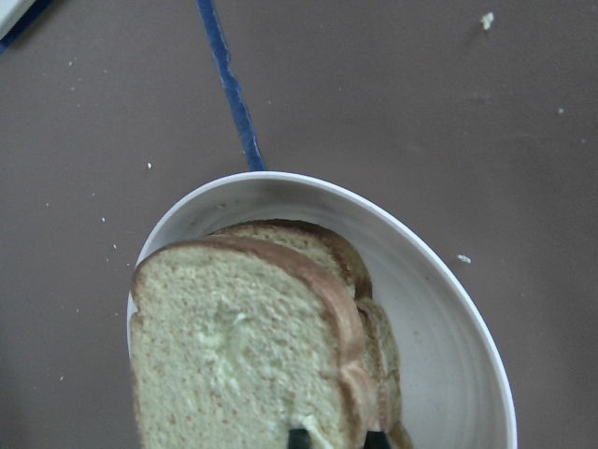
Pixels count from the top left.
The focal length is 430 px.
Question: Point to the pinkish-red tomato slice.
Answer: The camera can't see the pinkish-red tomato slice from here.

Question: Please tell me the depth of the point at (65,324) as seen from the camera. (in inches) Tell me briefly.
Answer: I'd say 13.1 inches.

Question: Point to a top bread slice, then give the depth in inches.
Answer: (234,364), 6.2 inches

